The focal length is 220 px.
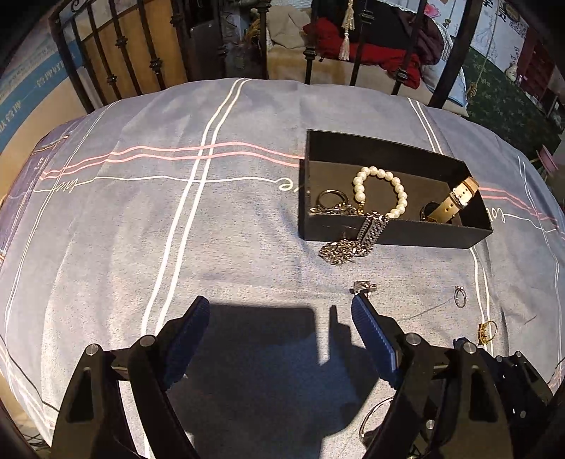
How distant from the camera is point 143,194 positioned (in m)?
0.19

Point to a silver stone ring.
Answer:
(460, 296)

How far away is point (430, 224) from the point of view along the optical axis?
140mm

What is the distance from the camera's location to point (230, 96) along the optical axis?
0.858 feet

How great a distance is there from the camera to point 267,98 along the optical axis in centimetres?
25.5

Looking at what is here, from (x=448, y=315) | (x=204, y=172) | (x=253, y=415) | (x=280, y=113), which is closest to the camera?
(x=253, y=415)

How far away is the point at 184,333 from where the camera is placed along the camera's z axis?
0.265 feet

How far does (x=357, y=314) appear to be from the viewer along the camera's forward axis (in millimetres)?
106

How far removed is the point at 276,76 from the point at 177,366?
104.0 cm

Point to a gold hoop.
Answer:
(332, 199)

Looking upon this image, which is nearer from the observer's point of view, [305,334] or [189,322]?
[189,322]

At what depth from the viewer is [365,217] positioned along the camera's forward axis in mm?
141

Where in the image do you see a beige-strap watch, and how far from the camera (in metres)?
(455,199), 0.143 metres

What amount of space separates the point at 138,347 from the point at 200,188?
0.16m

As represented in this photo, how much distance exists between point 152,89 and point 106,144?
0.46m

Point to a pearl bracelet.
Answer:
(380, 188)

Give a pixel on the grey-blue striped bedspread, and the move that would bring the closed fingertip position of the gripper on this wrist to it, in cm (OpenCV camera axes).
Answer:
[141, 219], offset (-13.3, -5.2, 4.3)

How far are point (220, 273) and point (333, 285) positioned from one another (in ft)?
0.28

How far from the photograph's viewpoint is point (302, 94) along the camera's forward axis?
0.26 metres

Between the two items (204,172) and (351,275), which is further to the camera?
(204,172)

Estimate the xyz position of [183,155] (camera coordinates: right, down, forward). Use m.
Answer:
(-0.109, -0.091, 0.208)

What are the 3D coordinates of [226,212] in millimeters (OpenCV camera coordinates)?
(-48, -22, 183)

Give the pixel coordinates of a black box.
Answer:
(392, 234)
